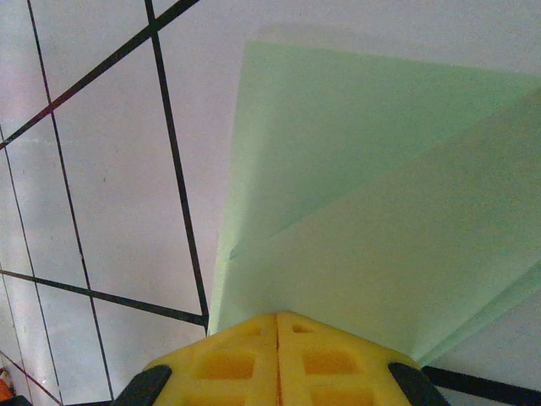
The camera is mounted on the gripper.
Relative to the camera, the paper at pixel (381, 211) sits at a depth of 68 millimetres.
The camera is separated from pixel (161, 221) by 124 millimetres.
The photo places pixel (280, 356) at a depth of 66 millimetres.
Pixel (423, 263) has a depth from the camera of 65 millimetres.
Pixel (157, 150) sits deeper in the scene than pixel (226, 35), by 29 millimetres.
